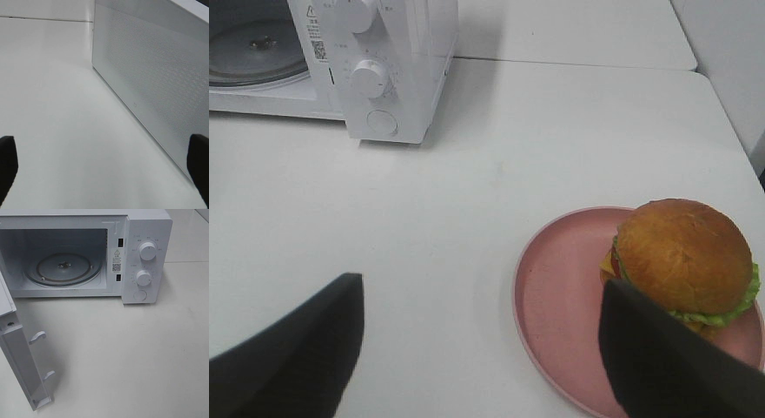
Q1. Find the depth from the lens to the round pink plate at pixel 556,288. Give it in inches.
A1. 15.0 in

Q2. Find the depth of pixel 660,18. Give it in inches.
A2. 30.5 in

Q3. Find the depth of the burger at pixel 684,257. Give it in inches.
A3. 11.6 in

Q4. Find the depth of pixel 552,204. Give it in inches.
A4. 18.4 in

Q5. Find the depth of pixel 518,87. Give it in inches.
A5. 24.8 in

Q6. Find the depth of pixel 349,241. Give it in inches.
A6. 17.2 in

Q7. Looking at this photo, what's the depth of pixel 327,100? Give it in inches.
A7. 19.7 in

